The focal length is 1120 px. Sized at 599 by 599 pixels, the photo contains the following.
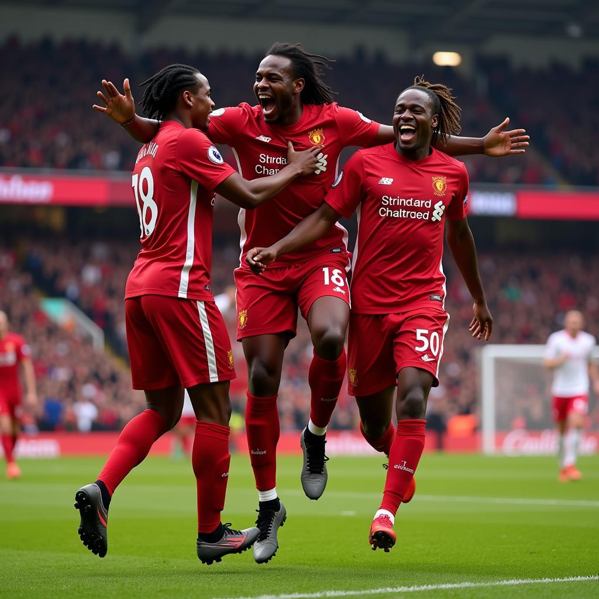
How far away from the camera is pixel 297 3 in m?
32.7

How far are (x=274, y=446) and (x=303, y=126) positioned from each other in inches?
72.2

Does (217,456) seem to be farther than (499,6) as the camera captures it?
No

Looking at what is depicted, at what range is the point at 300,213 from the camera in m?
6.39

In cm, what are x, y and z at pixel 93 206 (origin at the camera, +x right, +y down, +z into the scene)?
(-537, -242, 2916)

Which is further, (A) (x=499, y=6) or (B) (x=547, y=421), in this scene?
(A) (x=499, y=6)

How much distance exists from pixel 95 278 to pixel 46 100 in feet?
16.4

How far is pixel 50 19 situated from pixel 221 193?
1102 inches

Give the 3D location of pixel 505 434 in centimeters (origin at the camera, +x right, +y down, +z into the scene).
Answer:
(437, 286, 2366)

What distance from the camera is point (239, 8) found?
32750mm

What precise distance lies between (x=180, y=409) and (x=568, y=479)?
30.0ft

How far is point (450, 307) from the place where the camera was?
101ft

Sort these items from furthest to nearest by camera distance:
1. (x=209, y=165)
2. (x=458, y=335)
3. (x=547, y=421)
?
(x=458, y=335) > (x=547, y=421) > (x=209, y=165)

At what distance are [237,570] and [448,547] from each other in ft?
5.64

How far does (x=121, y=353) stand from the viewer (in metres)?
26.9

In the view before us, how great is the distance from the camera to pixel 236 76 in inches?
1222

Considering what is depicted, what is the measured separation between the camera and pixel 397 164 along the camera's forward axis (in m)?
6.39

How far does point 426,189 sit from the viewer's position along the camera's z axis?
6309 millimetres

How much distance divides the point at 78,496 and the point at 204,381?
842 millimetres

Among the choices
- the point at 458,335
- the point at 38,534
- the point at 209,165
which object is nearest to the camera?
the point at 209,165

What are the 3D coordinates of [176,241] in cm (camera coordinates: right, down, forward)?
(-63, -30, 573)

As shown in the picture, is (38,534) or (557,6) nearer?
(38,534)

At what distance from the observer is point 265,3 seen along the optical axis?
107ft
